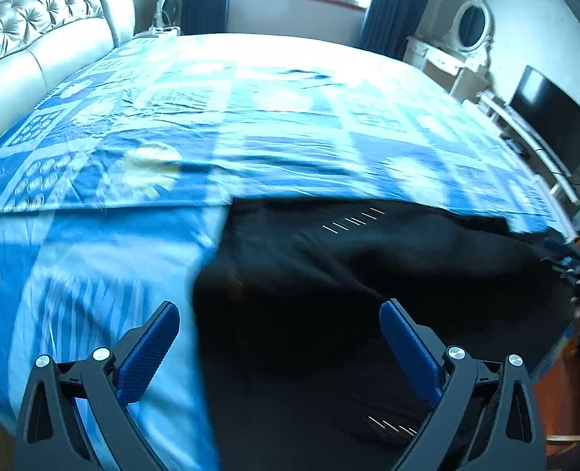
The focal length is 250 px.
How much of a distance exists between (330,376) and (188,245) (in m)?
0.171

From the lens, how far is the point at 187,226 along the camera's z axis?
233mm

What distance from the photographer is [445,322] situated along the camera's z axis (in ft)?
0.646

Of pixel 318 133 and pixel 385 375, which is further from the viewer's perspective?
pixel 318 133

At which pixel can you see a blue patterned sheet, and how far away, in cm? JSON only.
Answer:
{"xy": [239, 108], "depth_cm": 39.8}

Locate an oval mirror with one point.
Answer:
(470,28)

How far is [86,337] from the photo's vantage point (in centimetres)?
14.4

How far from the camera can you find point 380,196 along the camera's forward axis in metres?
0.303

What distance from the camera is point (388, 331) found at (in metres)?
0.103

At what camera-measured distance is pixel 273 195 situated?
0.900 feet

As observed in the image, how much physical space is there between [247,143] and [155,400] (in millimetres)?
328

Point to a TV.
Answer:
(549, 127)

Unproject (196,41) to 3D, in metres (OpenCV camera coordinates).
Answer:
(-0.432, -0.929, 0.828)

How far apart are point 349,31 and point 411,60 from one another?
31.15 inches

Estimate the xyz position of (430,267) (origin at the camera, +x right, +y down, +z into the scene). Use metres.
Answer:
(0.129, 0.030, 0.198)

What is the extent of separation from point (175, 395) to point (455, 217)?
0.386 metres

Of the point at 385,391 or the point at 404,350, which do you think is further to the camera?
the point at 385,391

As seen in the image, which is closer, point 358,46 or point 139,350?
point 139,350

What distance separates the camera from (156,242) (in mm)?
216

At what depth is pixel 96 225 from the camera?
0.696 feet
